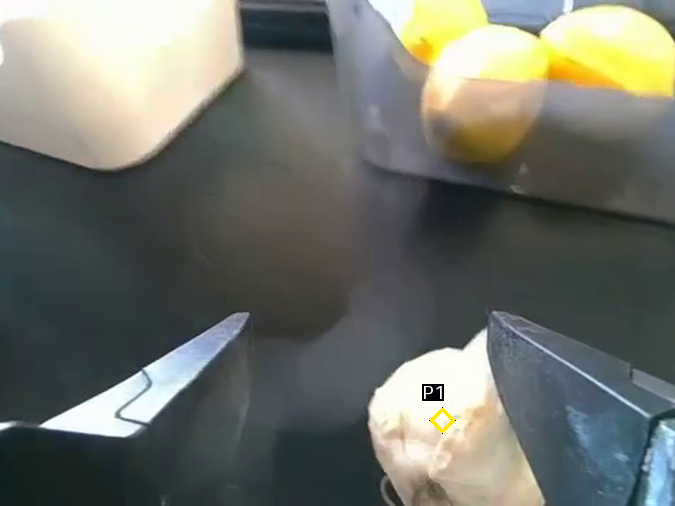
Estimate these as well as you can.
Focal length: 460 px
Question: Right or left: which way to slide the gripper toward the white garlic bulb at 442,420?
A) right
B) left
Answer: A)

